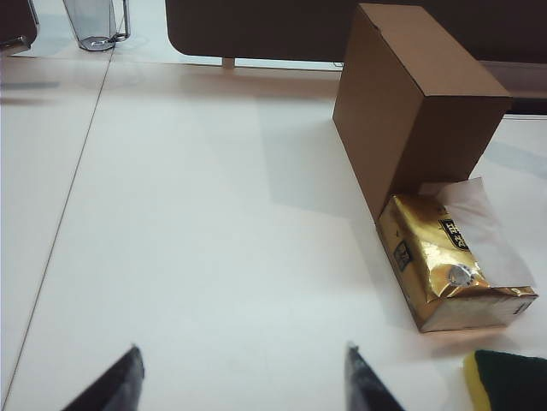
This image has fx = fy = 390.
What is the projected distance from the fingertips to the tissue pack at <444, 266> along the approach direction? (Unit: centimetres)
about 22.6cm
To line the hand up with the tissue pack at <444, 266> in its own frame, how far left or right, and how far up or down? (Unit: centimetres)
right 15.9cm / down 14.5cm
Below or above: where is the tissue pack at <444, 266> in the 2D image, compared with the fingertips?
above
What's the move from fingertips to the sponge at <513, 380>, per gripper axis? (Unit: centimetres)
right 20.1cm / down 20.3cm / forward 15.0cm
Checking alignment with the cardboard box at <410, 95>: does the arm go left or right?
right
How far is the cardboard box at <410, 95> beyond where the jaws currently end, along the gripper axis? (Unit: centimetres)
about 32.1cm
